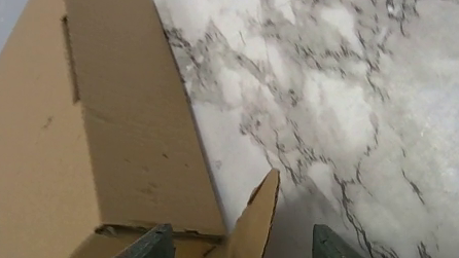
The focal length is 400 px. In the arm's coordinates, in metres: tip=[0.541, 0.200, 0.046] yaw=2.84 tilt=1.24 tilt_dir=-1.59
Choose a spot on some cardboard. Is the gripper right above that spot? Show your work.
Cardboard: pixel (74, 156)
Spot straight below the gripper: (262, 236)
Gap right in the picture ≈ -0.056 m
Gap up in the picture ≈ 0.033 m
Picture right, in the arm's axes = (cos(yaw), sin(yaw)) = (cos(2.84), sin(2.84)) = (-0.955, 0.297)
Picture up, in the arm's axes = (-sin(yaw), cos(yaw)) = (-0.297, -0.955)
Move = gap right × picture right + gap up × picture up = -0.056 × (-0.955, 0.297) + 0.033 × (-0.297, -0.955) = (0.044, -0.048) m
Target = tip + move = (0.541, 0.200) + (0.044, -0.048) = (0.585, 0.152) m
Length of the move = √(0.044² + (-0.048)²) = 0.065 m
Lined up (within 0.02 m)? 0.065 ≥ 0.02, so no
